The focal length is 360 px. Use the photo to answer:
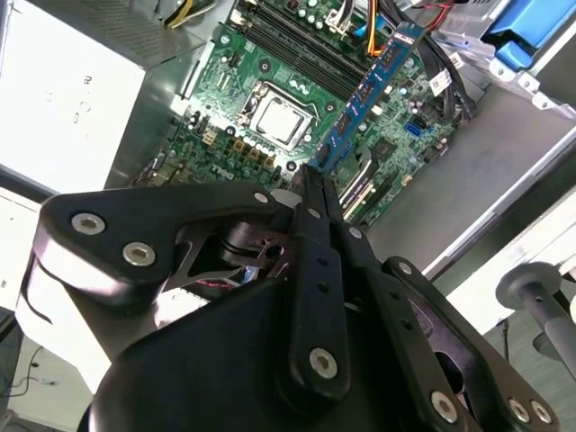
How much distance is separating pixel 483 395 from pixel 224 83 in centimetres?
33.3

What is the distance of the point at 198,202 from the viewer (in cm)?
9.9

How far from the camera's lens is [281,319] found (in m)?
0.078

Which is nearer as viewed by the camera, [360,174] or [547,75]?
[547,75]

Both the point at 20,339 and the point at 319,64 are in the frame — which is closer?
the point at 319,64

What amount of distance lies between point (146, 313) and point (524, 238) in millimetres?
492

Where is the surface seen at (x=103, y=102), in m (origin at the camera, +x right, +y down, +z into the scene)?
(-0.115, -0.069, 0.221)

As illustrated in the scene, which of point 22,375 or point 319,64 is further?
point 22,375

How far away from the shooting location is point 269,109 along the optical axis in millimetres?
355

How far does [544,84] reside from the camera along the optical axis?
0.215 metres

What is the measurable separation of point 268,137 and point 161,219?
11.62 inches

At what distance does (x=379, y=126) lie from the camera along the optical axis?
363mm

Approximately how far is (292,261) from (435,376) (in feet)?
0.141

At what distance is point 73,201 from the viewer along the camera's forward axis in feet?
0.254

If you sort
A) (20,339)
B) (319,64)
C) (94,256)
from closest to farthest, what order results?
(94,256)
(319,64)
(20,339)

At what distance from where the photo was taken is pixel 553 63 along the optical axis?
0.687 ft

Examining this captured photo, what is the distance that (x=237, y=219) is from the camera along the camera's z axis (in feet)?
0.357

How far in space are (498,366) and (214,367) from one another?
7.7cm

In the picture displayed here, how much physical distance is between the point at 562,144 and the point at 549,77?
4.1 cm

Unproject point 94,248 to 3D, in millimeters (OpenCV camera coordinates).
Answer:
(-38, 7, 70)

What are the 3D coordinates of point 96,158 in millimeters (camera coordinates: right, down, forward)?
(-130, -37, 242)

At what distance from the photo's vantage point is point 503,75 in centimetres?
20.6

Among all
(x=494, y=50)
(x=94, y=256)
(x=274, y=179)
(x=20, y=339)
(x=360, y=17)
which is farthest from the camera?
(x=20, y=339)
